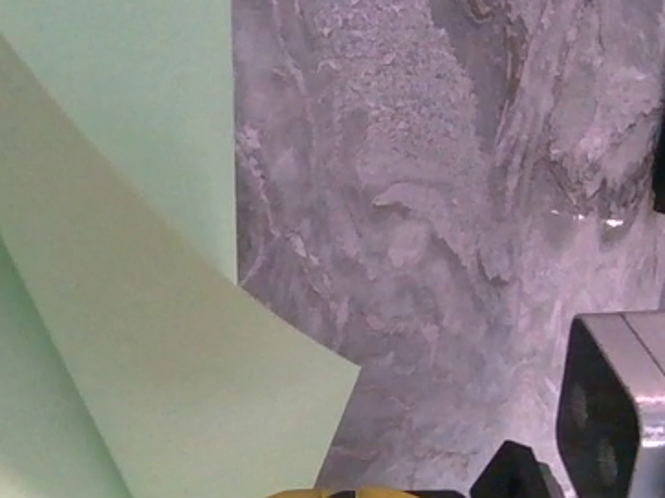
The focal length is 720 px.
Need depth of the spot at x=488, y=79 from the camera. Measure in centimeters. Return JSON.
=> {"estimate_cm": 25.0}
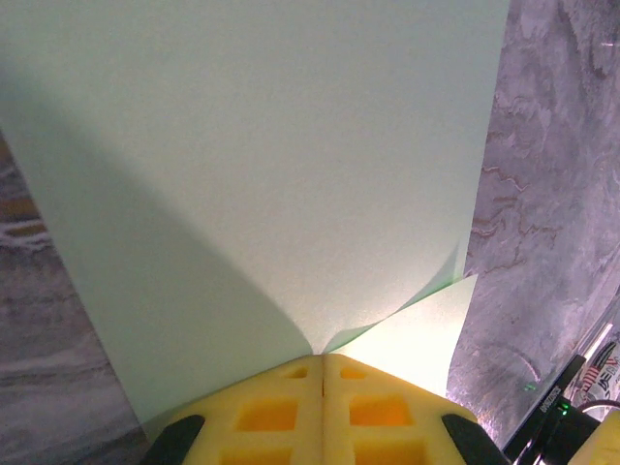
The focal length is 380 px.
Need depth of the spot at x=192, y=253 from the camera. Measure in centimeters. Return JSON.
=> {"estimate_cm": 6.0}
